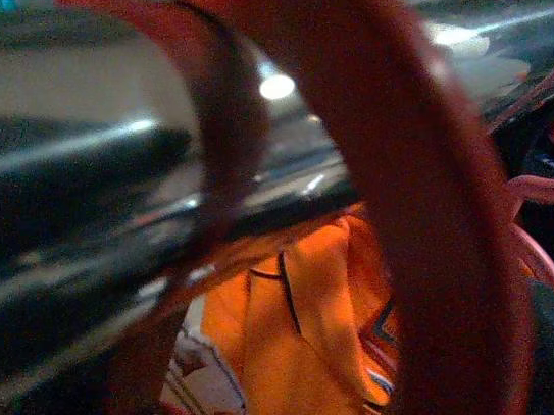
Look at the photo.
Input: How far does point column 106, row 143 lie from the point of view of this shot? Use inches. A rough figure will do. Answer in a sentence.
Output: I'd estimate 2 inches.
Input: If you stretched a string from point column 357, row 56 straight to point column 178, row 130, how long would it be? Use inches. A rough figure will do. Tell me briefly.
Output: About 1 inch.
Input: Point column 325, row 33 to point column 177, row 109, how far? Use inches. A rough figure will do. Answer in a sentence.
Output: That's roughly 1 inch.
